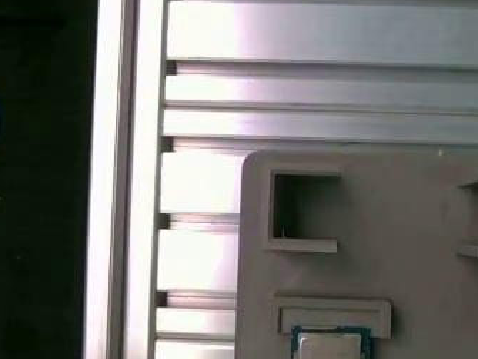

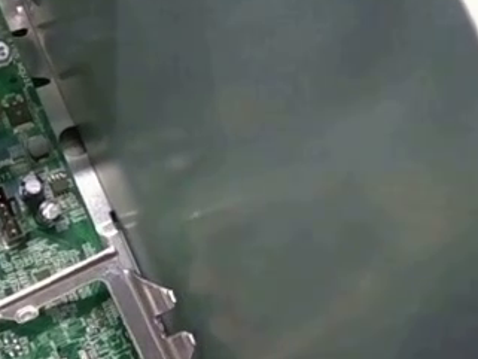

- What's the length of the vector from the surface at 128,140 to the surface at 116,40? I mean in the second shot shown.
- 27 mm.
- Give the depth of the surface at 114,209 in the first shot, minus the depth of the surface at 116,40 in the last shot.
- 177 mm.
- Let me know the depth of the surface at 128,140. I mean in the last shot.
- 142 mm.
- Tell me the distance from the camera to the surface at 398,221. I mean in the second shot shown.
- 65 mm.
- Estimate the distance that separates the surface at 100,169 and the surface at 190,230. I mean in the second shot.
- 62 mm.
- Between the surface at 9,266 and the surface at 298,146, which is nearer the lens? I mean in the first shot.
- The surface at 298,146.
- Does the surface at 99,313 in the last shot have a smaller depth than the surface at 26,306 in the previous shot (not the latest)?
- Yes.
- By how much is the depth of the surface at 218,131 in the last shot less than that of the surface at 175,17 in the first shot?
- 206 mm.
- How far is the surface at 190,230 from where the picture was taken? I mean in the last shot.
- 128 mm.
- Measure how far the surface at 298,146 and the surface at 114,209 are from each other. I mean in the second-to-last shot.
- 101 mm.
